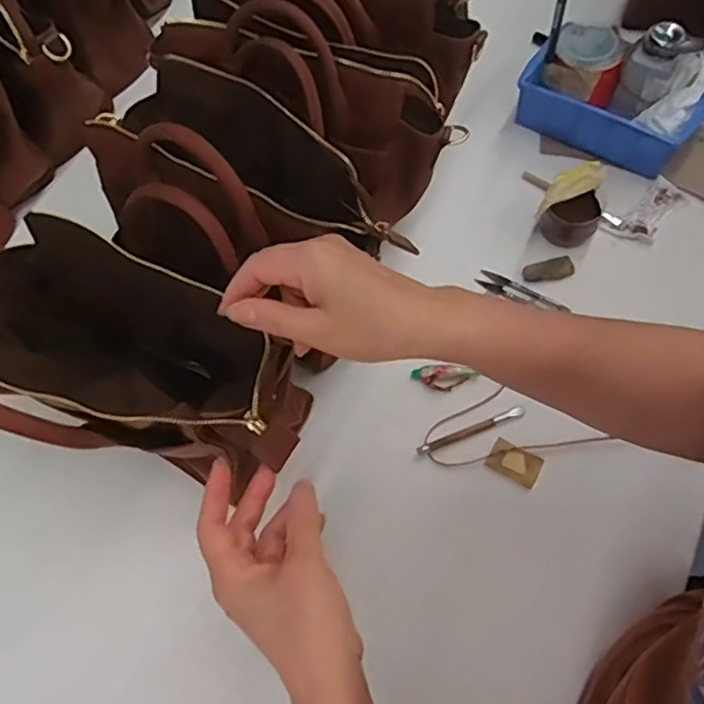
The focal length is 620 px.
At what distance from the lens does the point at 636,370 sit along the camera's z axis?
0.366 metres

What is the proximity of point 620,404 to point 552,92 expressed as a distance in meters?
0.477

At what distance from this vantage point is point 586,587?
20.55 inches

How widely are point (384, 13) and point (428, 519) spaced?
1.600 ft

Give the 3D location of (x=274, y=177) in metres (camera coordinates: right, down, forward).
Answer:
(-0.070, -0.157, 0.555)

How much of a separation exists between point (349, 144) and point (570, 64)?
31.2cm

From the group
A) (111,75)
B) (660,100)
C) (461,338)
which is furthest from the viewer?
(111,75)

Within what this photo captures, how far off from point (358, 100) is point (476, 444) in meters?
0.337

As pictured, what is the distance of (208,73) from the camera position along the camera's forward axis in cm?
56.1

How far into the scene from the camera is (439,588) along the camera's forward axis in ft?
1.787

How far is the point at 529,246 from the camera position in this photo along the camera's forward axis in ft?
2.339

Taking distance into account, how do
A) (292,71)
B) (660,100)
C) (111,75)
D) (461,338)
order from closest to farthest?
(461,338)
(292,71)
(660,100)
(111,75)

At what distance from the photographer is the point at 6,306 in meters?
0.528

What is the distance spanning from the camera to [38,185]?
0.766 meters

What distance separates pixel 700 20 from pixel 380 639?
0.861 m

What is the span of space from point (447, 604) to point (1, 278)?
0.471 m

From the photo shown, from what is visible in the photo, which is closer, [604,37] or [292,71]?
[292,71]

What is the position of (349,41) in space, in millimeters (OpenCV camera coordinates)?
(-2, -281, 561)

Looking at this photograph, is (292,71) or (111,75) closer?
(292,71)

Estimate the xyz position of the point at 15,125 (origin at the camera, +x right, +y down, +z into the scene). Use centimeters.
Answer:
(-36.5, -24.6, 67.2)

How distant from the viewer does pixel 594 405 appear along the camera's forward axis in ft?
1.278

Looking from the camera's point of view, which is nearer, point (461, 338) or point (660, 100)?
point (461, 338)

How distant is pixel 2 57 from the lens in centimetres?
64.1
